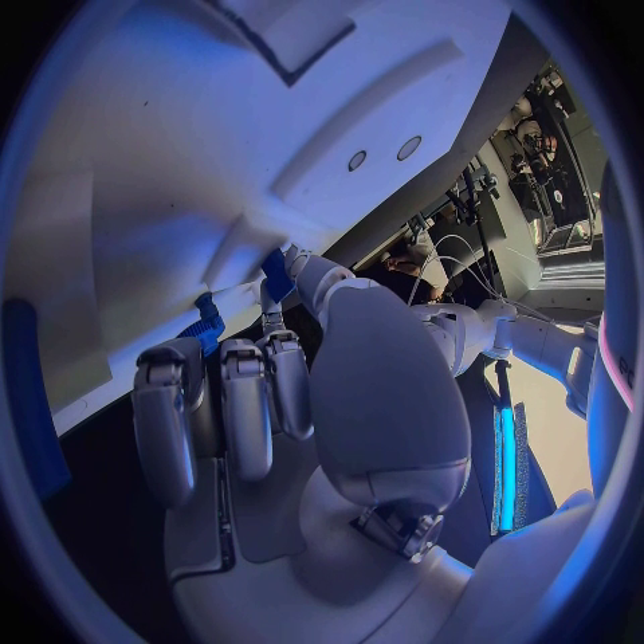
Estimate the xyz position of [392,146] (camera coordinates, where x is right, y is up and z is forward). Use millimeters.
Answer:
(46, 86, 86)

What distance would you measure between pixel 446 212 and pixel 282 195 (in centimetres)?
149.2

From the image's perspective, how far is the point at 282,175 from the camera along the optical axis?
0.249 feet

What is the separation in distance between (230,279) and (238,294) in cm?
5.7

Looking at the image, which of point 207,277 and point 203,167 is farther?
point 207,277

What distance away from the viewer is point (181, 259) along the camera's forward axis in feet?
0.246

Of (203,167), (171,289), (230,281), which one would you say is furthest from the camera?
(230,281)

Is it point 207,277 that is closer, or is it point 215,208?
point 215,208

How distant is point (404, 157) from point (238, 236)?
12.6cm

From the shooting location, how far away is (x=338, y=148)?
6.9 centimetres

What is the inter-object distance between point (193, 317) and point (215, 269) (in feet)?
0.211

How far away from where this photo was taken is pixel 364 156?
83 mm

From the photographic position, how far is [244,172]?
0.202 feet

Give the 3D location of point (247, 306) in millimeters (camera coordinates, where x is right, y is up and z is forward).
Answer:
(-89, 16, 223)

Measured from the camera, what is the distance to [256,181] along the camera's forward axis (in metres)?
0.070

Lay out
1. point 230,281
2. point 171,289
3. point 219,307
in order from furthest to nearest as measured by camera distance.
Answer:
point 219,307 > point 230,281 > point 171,289

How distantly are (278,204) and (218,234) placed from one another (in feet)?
0.115

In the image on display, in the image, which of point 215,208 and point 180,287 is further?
point 180,287

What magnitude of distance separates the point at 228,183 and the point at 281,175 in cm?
2.6

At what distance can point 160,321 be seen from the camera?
0.331ft

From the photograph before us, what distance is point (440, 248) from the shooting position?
1.136 m

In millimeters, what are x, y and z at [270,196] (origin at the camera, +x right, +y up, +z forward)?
(-24, 52, 83)

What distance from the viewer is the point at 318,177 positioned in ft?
0.269
